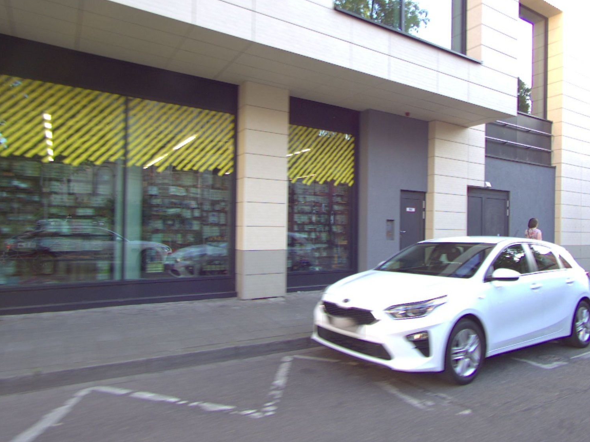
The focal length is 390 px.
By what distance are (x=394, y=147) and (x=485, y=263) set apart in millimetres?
5034

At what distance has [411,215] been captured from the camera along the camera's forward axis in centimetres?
954

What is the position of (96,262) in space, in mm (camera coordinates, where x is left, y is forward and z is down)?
(6148, 11902, 1246)

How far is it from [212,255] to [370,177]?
4.33 metres

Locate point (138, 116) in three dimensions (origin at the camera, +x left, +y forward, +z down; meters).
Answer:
(2.61, 6.45, -1.68)

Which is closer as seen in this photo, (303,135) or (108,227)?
(303,135)

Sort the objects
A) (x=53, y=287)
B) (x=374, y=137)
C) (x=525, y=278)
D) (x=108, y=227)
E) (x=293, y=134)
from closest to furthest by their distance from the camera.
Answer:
(x=525, y=278), (x=53, y=287), (x=293, y=134), (x=374, y=137), (x=108, y=227)

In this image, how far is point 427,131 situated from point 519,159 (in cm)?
412

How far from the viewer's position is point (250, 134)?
706cm

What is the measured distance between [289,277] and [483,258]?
417 cm

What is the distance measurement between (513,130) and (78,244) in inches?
532

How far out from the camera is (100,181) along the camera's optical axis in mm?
36160

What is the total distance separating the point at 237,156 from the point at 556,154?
11.0m

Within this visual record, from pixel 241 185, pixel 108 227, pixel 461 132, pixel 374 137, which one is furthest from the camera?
pixel 108 227

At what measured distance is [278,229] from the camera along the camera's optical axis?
7391 millimetres

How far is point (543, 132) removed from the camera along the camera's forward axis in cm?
1277

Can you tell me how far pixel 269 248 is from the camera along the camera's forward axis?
733 cm

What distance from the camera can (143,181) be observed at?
3676 cm

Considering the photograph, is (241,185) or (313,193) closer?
(241,185)

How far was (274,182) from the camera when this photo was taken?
24.1 ft

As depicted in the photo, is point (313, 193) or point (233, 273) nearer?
point (233, 273)

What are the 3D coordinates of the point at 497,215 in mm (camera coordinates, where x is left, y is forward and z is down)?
(-5916, 11506, -168)

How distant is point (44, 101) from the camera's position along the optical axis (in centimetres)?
572
